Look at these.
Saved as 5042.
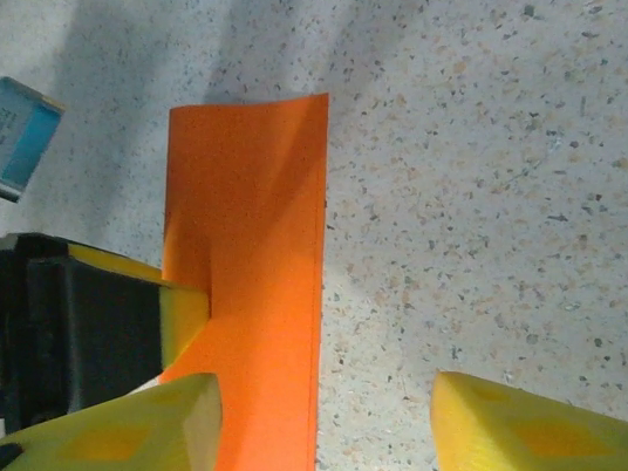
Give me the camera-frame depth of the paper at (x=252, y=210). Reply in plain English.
Close to 0.217m.
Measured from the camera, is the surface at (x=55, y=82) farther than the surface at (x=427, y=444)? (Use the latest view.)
yes
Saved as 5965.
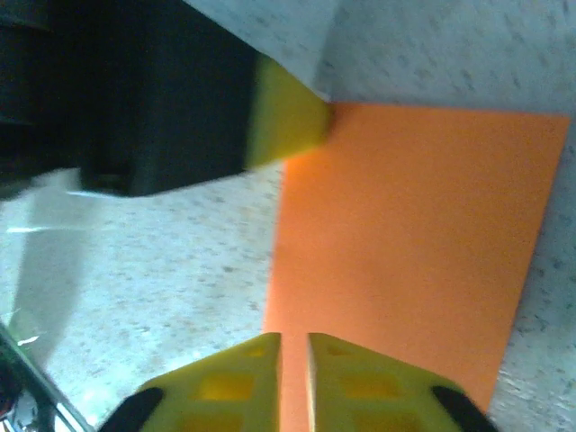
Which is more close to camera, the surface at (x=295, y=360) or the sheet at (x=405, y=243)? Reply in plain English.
Going with the sheet at (x=405, y=243).
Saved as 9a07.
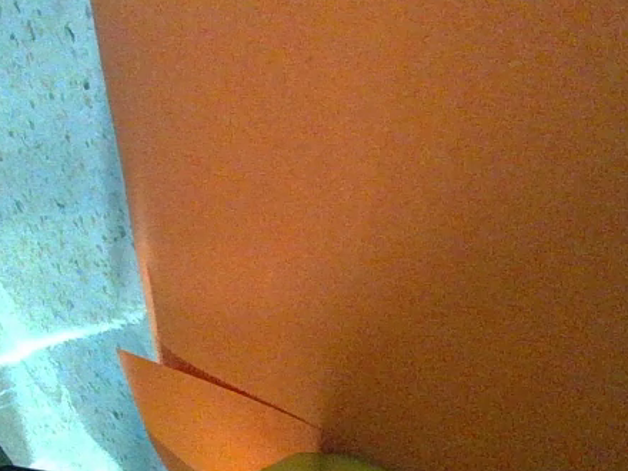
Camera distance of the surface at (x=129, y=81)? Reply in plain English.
Looks like 0.106m.
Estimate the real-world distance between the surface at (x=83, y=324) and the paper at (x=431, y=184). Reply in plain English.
Close to 0.138m.
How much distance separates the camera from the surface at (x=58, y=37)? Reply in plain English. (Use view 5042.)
The depth is 0.365m.
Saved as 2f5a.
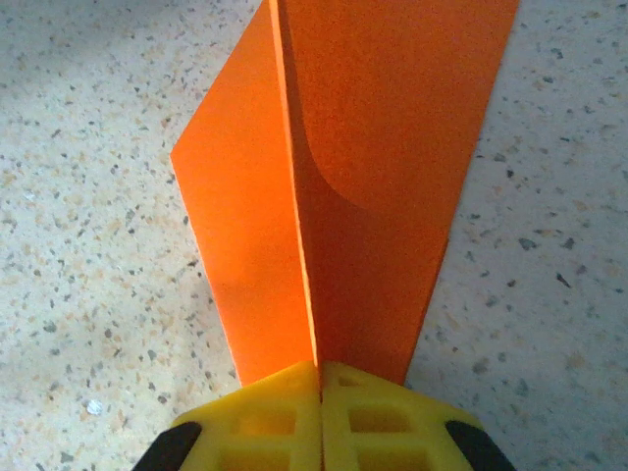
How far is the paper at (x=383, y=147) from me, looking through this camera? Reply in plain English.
The depth is 0.116m.
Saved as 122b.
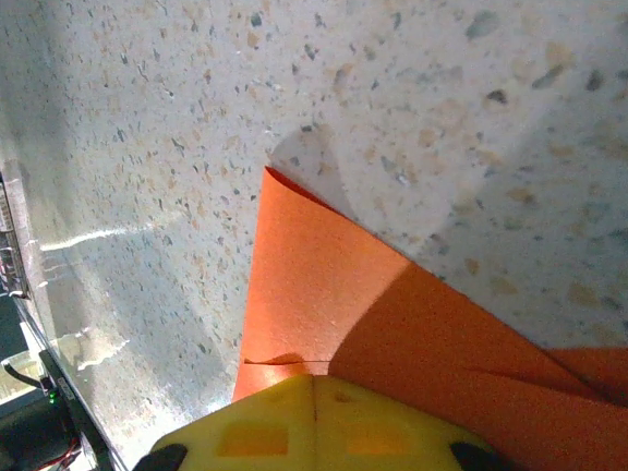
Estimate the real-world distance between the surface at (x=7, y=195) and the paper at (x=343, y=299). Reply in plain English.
Straight line: 0.420m.
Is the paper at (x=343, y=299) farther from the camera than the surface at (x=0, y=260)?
no
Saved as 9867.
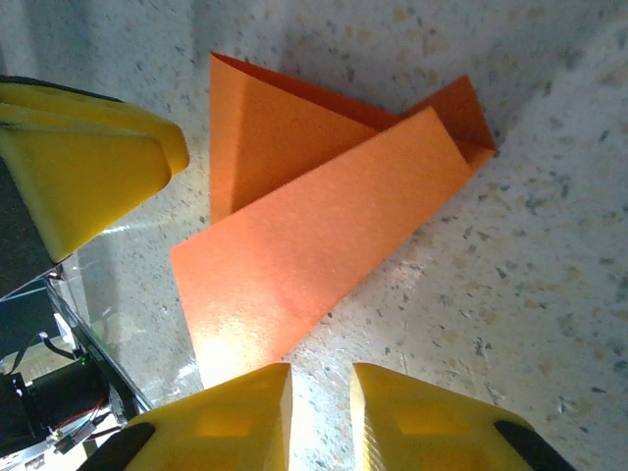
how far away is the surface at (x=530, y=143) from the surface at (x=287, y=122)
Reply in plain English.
Somewhere around 0.056m.
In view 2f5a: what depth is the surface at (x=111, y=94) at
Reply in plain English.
About 0.150m.
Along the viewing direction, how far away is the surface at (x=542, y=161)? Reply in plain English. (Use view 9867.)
Looks like 0.067m.
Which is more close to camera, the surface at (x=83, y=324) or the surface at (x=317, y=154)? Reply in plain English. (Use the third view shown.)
Closer: the surface at (x=317, y=154)
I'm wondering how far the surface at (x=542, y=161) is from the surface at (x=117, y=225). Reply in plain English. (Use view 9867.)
My estimate is 0.262m.
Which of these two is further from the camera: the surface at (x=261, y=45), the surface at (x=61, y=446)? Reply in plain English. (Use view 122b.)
The surface at (x=61, y=446).
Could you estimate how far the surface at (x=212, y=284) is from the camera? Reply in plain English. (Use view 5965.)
It's roughly 0.195m from the lens.
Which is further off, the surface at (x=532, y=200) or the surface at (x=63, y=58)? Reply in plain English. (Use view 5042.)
The surface at (x=63, y=58), I'd say.
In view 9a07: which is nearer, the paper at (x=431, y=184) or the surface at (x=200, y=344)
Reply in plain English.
It looks like the paper at (x=431, y=184) is nearer.
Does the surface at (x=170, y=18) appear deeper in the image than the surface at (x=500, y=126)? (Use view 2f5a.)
yes
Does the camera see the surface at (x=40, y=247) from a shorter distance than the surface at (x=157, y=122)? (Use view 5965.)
no
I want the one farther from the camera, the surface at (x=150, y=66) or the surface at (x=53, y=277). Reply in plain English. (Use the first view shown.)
The surface at (x=150, y=66).
